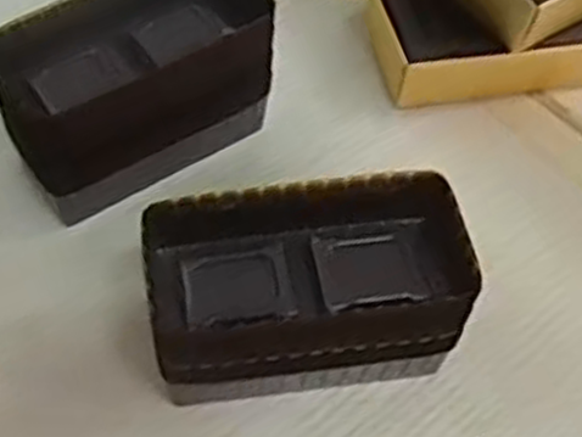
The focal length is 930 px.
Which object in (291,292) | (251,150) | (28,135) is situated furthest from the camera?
(251,150)

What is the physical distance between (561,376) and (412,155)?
0.400 ft

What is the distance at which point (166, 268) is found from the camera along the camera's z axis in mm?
342

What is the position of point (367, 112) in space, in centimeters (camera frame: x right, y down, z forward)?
(3.6, -5.1, 45.3)

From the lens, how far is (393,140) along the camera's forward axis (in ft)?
1.473

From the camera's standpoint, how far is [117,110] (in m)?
0.391

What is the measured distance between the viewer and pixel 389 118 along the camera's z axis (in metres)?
0.454

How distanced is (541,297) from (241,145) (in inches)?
5.82

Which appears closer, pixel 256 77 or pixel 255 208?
pixel 255 208

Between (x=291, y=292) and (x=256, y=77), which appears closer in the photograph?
(x=291, y=292)

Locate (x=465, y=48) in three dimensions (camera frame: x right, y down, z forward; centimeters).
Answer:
(8.1, -8.0, 44.3)

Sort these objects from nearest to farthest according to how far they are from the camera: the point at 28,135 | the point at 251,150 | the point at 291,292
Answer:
the point at 291,292 → the point at 28,135 → the point at 251,150

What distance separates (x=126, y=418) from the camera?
36.4cm

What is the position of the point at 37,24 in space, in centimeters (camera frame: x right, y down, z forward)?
(-10.5, -8.0, 37.4)

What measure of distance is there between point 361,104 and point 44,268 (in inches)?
6.72

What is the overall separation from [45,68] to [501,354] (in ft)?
0.727

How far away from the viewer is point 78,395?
1.209ft

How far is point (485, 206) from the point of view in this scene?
1.419ft

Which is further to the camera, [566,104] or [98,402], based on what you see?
[566,104]

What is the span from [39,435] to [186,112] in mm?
149

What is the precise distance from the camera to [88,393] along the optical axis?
0.369 meters

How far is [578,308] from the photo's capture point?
40.5cm

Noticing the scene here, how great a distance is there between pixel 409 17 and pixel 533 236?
11.8cm
